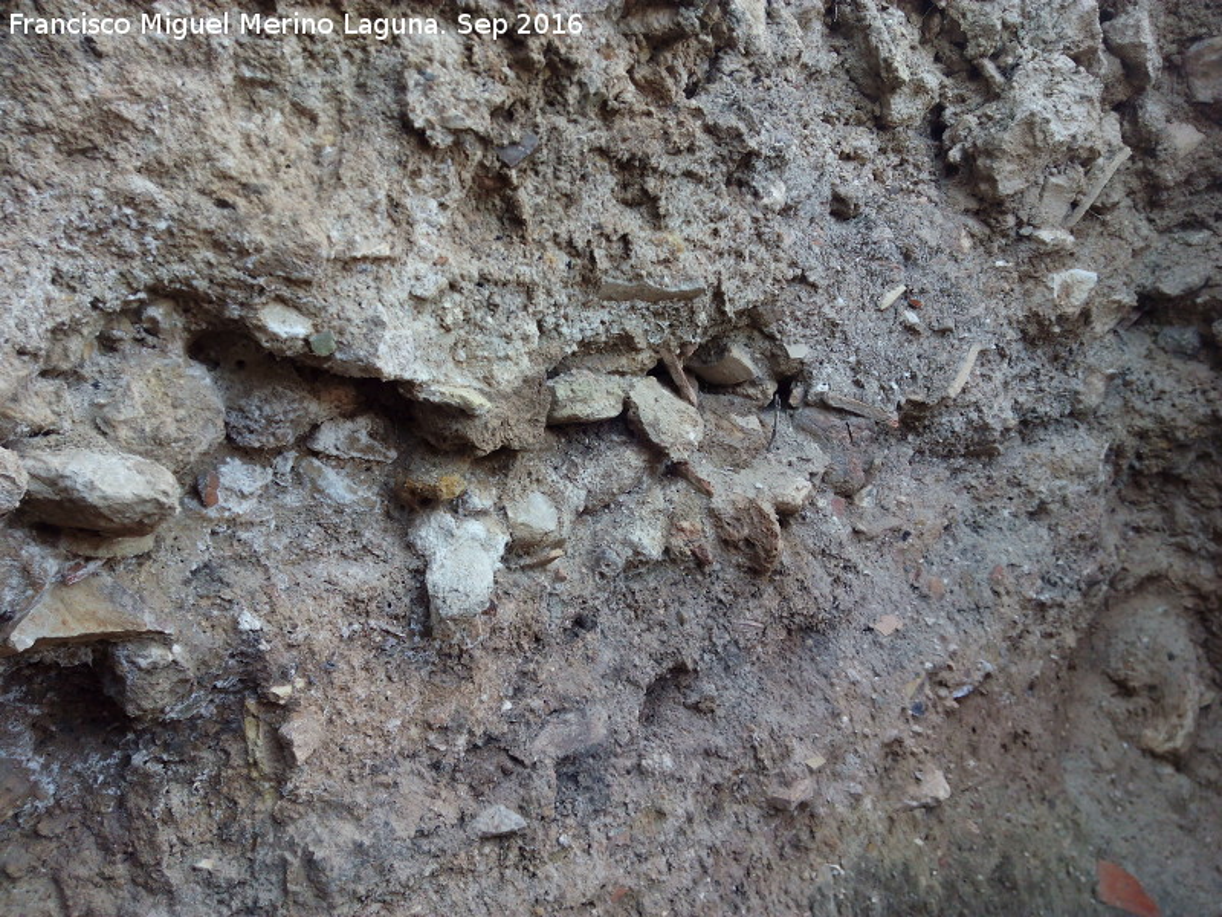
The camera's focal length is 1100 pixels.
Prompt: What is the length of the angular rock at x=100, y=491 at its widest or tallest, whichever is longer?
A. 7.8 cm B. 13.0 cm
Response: B. 13.0 cm

